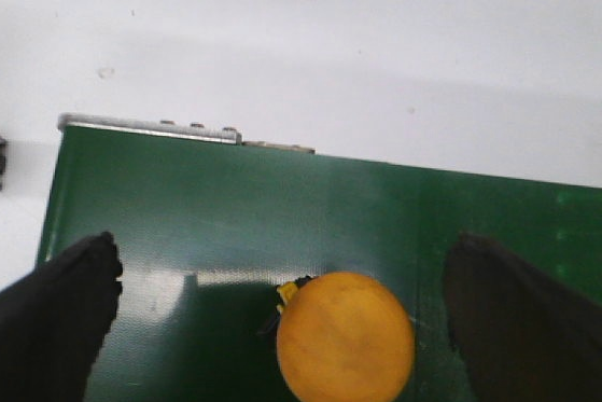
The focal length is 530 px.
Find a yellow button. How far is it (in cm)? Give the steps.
Pixel: (346, 336)
Opposite edges: (296, 395), (395, 296)
Apparent size = √((395 - 296)² + (395 - 296)²) = 140 px
True size ≈ 3.8 cm
Distance from the camera = focal length × true size / apparent size = 530 × 3.8 / 140 = 14.4 cm
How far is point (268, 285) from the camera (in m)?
0.218
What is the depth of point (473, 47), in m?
0.326
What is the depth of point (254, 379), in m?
0.208
